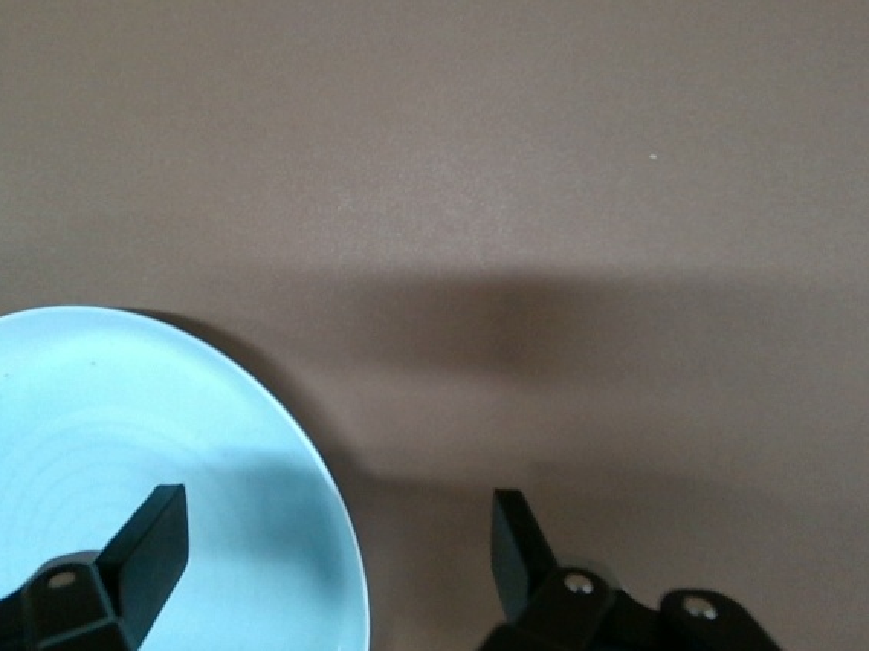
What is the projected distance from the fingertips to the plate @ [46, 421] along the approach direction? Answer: About 3.5 cm.
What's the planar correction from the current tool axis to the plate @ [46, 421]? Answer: Left 10.2 cm, then up 1.3 cm.
